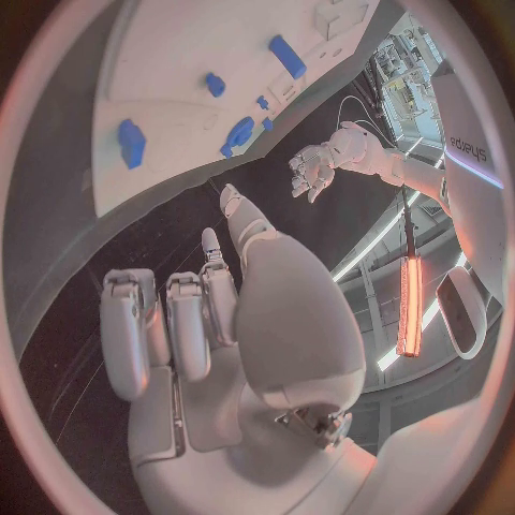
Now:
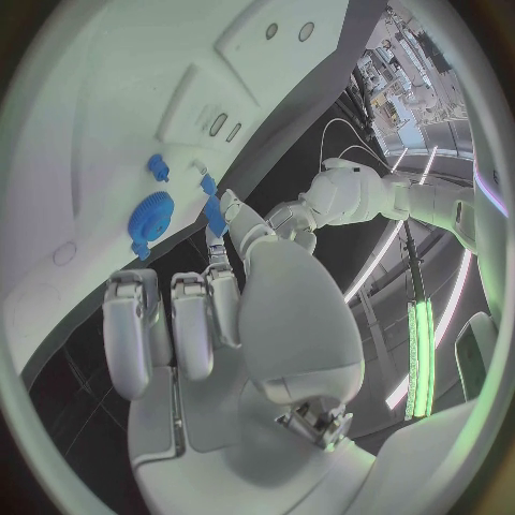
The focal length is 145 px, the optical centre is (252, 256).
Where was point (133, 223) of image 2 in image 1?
[233, 130]
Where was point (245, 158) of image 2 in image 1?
[283, 114]
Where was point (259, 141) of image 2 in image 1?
[294, 104]
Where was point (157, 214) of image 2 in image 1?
[247, 129]
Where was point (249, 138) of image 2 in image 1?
[291, 101]
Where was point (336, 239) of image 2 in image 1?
[343, 203]
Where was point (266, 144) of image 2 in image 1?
[297, 107]
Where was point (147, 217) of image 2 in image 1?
[242, 129]
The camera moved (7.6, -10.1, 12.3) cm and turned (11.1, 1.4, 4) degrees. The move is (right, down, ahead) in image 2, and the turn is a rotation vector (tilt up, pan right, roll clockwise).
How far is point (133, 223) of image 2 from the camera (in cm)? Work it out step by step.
In image 1: (233, 130)
Lens distortion: too large to triangulate
Depth by eye ≈ 12.2 cm
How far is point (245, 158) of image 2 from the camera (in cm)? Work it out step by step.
In image 1: (283, 114)
Lens distortion: too large to triangulate
Depth by eye ≈ 28.1 cm
